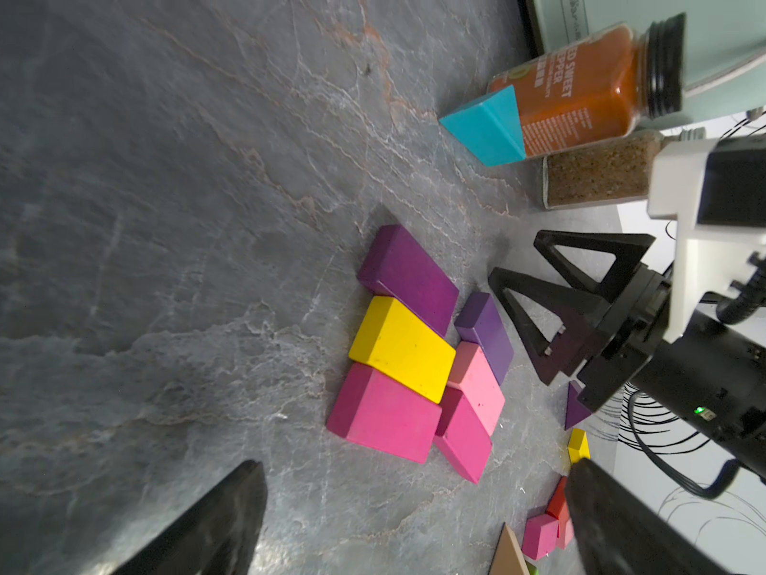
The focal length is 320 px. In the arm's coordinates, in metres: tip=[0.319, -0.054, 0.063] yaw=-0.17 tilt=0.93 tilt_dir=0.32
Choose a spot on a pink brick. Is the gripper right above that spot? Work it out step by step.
Pink brick: pixel (383, 416)
Where the gripper would land: (308, 415)
Error right in the image ≈ 0.027 m
Error up in the image ≈ -0.006 m
Image right, in the arm's axes = (cos(yaw), sin(yaw)) = (cos(-0.17), sin(-0.17)) = (0.986, -0.169)
Image up, in the arm's axes = (-sin(yaw), cos(yaw)) = (0.169, 0.986)
Move = error right * image right + error up * image up = 0.027 * (0.986, -0.169) + (-0.006) * (0.169, 0.986) = (0.026, -0.010) m
Goal = tip + move = (0.319, -0.054) + (0.026, -0.010) = (0.345, -0.064) m
Distance to move = sqrt(0.026^2 + (-0.010)^2) = 0.028 m
Lined up (within 0.02 m)? 0.028 >= 0.02, so no
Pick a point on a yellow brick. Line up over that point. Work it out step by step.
Yellow brick: pixel (396, 344)
Where the gripper would land: (308, 415)
Error right in the image ≈ 0.036 m
Error up in the image ≈ 0.023 m
Image right, in the arm's axes = (cos(yaw), sin(yaw)) = (cos(-0.17), sin(-0.17)) = (0.986, -0.169)
Image up, in the arm's axes = (-sin(yaw), cos(yaw)) = (0.169, 0.986)
Move = error right * image right + error up * image up = 0.036 * (0.986, -0.169) + 0.023 * (0.169, 0.986) = (0.039, 0.017) m
Goal = tip + move = (0.319, -0.054) + (0.039, 0.017) = (0.358, -0.037) m
Distance to move = sqrt(0.039^2 + 0.017^2) = 0.043 m
Lined up to begin with (within 0.02 m)? 0.043 >= 0.02, so no
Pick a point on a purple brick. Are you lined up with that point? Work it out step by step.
Purple brick: pixel (399, 272)
Where the gripper would land: (308, 415)
Error right in the image ≈ 0.039 m
Error up in the image ≈ 0.053 m
Image right, in the arm's axes = (cos(yaw), sin(yaw)) = (cos(-0.17), sin(-0.17)) = (0.986, -0.169)
Image up, in the arm's axes = (-sin(yaw), cos(yaw)) = (0.169, 0.986)
Move = error right * image right + error up * image up = 0.039 * (0.986, -0.169) + 0.053 * (0.169, 0.986) = (0.047, 0.046) m
Goal = tip + move = (0.319, -0.054) + (0.047, 0.046) = (0.366, -0.008) m
Distance to move = sqrt(0.047^2 + 0.046^2) = 0.066 m
Lined up (within 0.02 m)? 0.066 >= 0.02, so no
